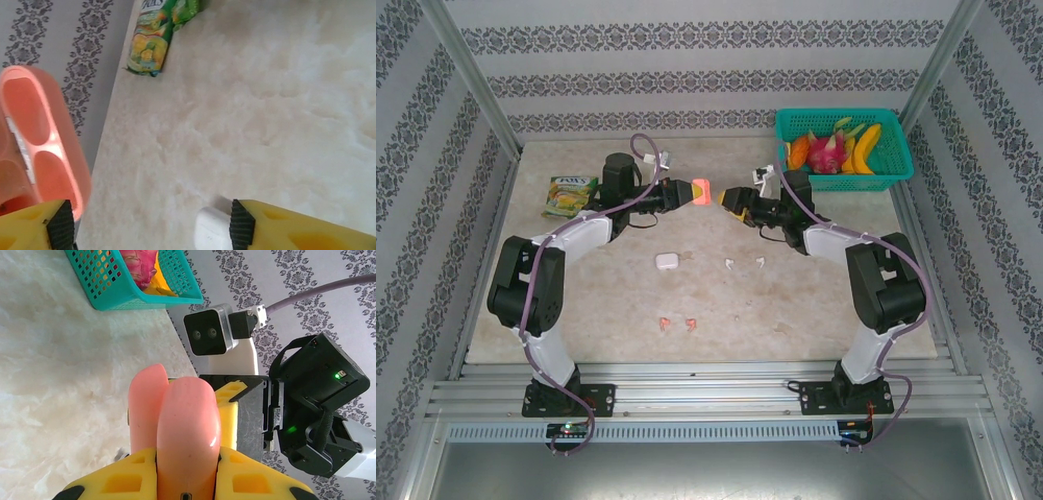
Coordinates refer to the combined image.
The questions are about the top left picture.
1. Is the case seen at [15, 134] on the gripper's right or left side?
Left!
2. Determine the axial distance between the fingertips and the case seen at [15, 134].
Still 3.4 cm.
